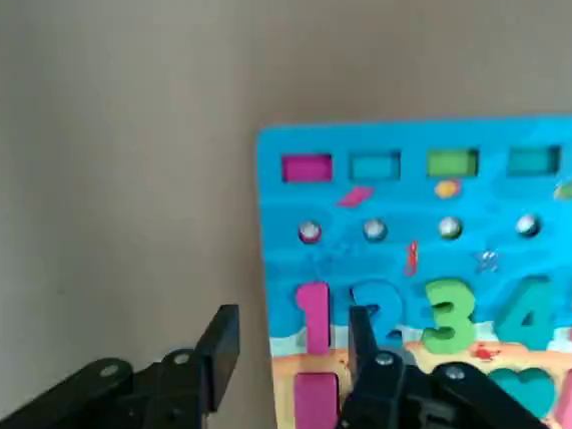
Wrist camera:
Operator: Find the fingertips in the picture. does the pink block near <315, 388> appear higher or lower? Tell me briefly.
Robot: The pink block near <315, 388> is lower in the picture.
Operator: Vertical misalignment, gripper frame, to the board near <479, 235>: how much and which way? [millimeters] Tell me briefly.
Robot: Just 30 mm up.
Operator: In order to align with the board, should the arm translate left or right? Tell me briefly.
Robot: Right!
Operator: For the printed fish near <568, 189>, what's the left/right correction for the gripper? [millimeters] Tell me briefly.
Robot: I'd say 123 mm right.
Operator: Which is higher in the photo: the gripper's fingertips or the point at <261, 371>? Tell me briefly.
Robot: The gripper's fingertips are higher in the photo.
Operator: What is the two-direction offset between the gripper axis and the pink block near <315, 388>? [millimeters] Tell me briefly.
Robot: Approximately 8 mm right and 50 mm down.
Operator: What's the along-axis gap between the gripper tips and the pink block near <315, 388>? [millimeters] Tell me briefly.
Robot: 33 mm or so.
